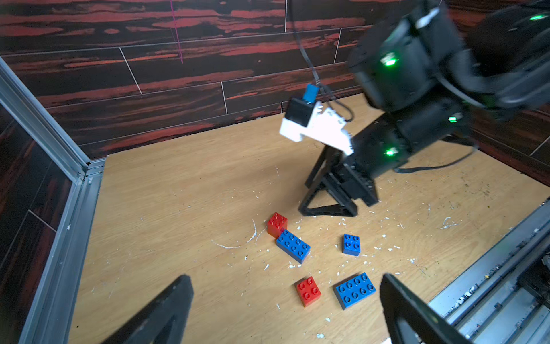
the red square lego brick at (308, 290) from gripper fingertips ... 27.5 centimeters
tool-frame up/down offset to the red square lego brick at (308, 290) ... down: 22.8 centimeters
